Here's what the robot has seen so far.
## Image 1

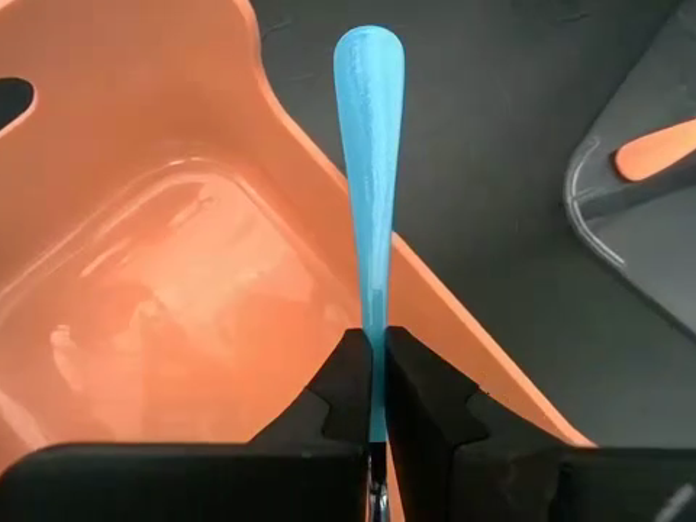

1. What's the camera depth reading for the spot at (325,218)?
150 mm
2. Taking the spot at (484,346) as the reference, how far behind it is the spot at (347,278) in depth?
44 mm
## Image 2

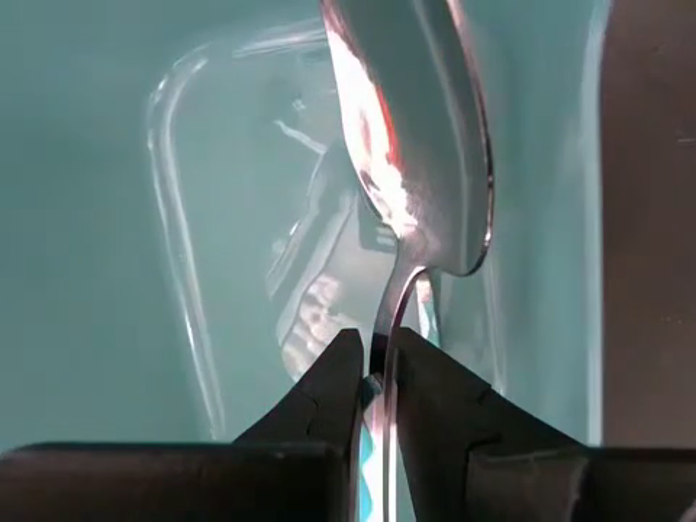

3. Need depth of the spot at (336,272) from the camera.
199 mm
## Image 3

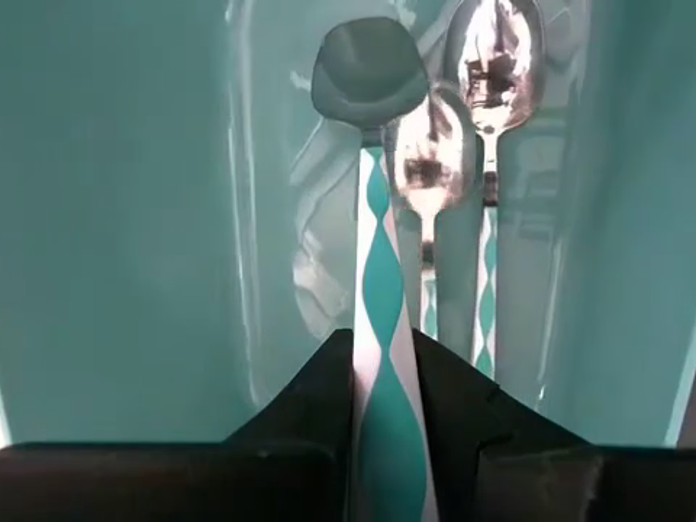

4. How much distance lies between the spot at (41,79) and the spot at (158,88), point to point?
45 mm
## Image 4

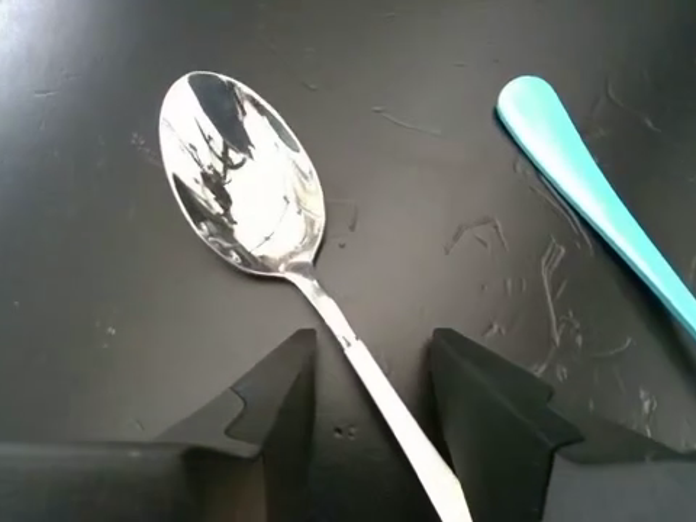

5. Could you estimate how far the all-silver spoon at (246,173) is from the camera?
111 mm
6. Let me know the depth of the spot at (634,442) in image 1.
185 mm
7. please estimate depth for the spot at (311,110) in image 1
183 mm
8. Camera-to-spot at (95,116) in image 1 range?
127 mm
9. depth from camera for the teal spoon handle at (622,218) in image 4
114 mm
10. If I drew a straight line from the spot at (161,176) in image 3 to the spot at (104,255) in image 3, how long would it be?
39 mm
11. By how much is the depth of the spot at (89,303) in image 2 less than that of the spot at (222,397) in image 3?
49 mm
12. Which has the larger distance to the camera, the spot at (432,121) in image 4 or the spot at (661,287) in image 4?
the spot at (432,121) in image 4
